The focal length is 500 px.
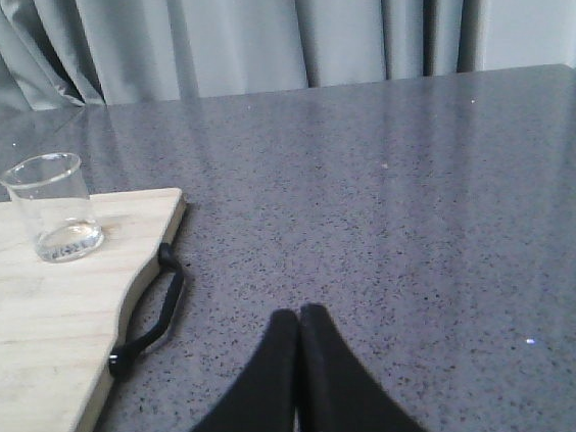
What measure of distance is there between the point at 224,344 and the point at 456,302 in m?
0.136

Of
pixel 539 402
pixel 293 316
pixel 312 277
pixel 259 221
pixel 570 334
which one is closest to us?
pixel 293 316

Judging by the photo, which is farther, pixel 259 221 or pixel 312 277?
pixel 259 221

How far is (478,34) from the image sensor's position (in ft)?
2.190

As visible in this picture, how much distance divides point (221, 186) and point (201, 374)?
0.742 ft

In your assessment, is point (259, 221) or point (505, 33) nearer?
point (259, 221)

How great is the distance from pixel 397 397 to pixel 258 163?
0.304 m

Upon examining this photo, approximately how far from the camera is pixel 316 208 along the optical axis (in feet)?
1.339

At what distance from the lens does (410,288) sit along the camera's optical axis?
0.308m

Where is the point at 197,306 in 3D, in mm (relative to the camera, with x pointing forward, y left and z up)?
(316, 56, -57)

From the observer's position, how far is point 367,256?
34.2cm

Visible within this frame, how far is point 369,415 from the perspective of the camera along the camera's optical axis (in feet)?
0.238

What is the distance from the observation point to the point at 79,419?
0.752 ft

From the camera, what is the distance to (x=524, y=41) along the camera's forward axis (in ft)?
2.172

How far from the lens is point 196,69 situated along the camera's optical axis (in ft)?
2.398

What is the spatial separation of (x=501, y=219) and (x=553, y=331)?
116mm

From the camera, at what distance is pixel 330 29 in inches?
26.57

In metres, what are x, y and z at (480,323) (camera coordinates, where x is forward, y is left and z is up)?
(0.277, -0.107, -0.059)

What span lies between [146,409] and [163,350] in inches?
1.55

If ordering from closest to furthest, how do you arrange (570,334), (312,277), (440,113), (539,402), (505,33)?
1. (539,402)
2. (570,334)
3. (312,277)
4. (440,113)
5. (505,33)

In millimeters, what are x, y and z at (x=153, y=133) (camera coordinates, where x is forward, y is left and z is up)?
(608, 162, 100)

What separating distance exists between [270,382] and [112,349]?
0.209 m

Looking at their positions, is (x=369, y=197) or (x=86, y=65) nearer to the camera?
(x=369, y=197)
